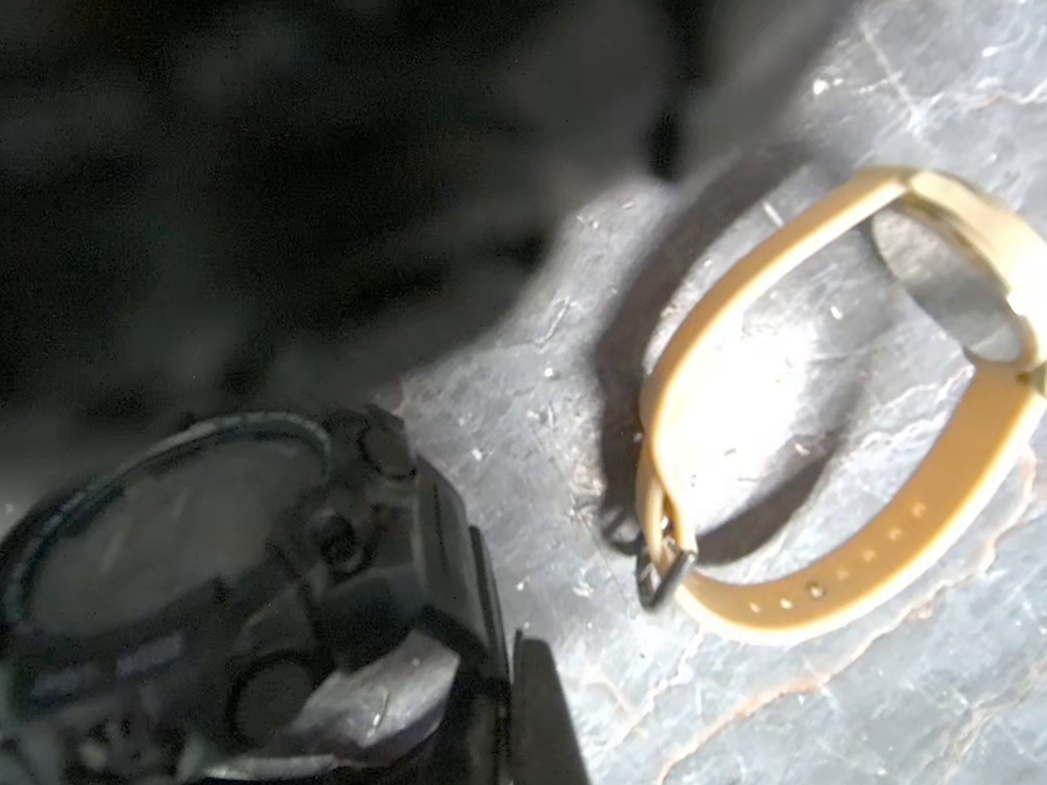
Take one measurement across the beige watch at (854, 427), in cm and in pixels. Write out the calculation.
Real size ≈ 5.3 cm
Opposite edges: (700, 301), (969, 521)
Apparent size = √((969 - 700)² + (521 - 301)²) = 348 px
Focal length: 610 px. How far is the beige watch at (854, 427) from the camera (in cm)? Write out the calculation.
Distance from the camera = focal length × real size / apparent size = 610 × 5.3 / 348 = 9.3 cm
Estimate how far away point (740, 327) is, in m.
0.112
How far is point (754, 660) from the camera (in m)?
0.124
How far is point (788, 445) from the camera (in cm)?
11.7
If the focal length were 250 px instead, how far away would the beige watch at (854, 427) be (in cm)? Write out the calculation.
Distance from the camera = focal length × real size / apparent size = 250 × 5.3 / 348 = 3.8 cm
